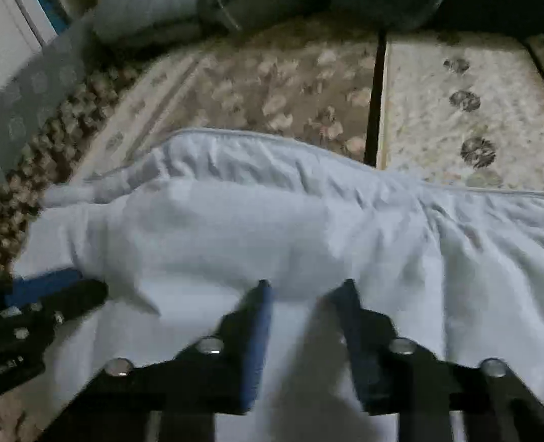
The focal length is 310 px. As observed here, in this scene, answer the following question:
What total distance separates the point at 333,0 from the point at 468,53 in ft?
1.028

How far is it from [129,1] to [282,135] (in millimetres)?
761

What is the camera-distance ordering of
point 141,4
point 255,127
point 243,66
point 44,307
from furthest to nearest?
point 141,4 > point 243,66 > point 255,127 > point 44,307

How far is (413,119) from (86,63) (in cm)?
112.5

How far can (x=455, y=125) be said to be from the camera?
34.0 centimetres

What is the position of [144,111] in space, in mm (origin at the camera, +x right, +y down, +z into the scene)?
(-277, -227, 595)

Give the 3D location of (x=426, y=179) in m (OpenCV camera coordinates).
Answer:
(0.172, -0.046, 0.315)

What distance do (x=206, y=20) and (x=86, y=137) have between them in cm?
42.5

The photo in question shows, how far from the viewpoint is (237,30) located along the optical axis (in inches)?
26.64

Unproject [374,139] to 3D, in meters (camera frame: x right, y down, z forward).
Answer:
(0.127, -0.102, 0.365)

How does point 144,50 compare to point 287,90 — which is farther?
point 144,50

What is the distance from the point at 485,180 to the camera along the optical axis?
0.944ft

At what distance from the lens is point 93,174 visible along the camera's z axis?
536 mm

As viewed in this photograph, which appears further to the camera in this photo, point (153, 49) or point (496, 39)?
point (153, 49)

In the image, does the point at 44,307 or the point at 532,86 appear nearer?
the point at 44,307

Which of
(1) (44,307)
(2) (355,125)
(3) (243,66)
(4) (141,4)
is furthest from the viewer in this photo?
(4) (141,4)

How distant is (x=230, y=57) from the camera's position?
611 millimetres

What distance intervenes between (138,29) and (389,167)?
841 mm

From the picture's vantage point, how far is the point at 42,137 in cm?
75.6

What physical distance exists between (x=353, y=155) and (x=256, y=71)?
0.955 feet

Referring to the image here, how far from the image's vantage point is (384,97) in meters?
0.403

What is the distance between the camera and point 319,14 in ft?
2.012

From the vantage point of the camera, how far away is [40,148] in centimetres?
72.6
